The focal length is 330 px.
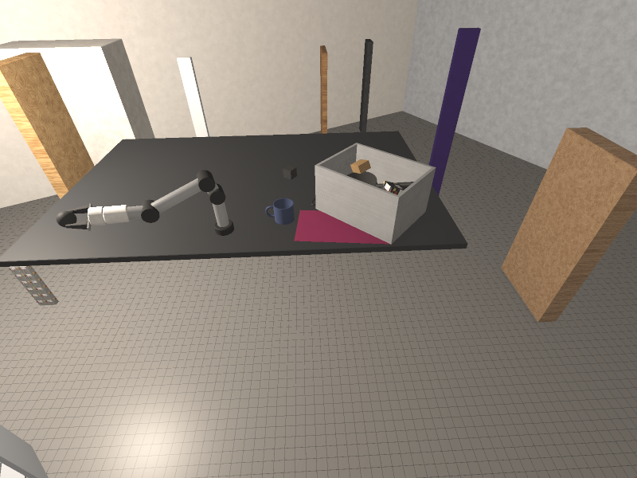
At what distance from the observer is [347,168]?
1.576m

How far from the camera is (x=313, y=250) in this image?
131.3 centimetres

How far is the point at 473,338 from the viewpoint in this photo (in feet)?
6.555

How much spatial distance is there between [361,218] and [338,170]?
0.963 feet

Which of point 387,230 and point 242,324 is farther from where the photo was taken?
point 242,324

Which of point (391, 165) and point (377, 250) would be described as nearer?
point (377, 250)

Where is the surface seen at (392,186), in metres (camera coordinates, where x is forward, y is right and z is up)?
(1.331, 0.300, 0.213)

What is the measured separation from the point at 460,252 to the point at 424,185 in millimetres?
1466

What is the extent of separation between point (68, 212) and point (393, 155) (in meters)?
1.254

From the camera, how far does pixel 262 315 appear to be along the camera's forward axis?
2.146 m

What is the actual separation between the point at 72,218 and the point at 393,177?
49.56 inches

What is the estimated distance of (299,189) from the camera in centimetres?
166.9

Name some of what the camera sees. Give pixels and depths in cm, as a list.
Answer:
- ball [66, 218]: 110.8 cm
- box [361, 166]: 148.5 cm
- mug [283, 214]: 140.4 cm

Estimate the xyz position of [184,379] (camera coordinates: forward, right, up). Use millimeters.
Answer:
(1818, -738, -773)

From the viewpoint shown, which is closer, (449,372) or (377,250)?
(377,250)

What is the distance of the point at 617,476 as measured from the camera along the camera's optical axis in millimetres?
1449

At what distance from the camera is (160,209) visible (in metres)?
1.207

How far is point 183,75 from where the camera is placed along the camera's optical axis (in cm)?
214.3
